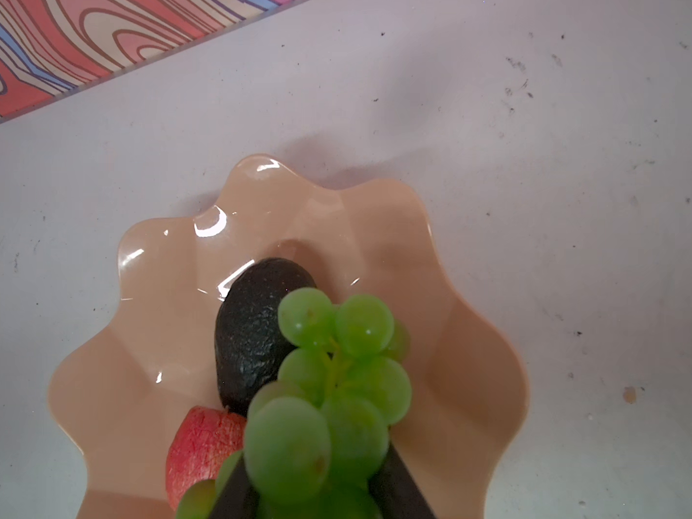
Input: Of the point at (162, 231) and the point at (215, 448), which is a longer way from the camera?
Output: The point at (162, 231)
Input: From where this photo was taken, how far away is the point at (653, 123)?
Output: ~236 mm
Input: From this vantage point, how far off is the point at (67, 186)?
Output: ~330 mm
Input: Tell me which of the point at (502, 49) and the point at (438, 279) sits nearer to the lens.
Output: The point at (438, 279)
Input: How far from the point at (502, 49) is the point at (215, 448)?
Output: ~333 mm
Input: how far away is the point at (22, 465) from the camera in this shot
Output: ~240 mm
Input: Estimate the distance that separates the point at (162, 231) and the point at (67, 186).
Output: ~223 mm
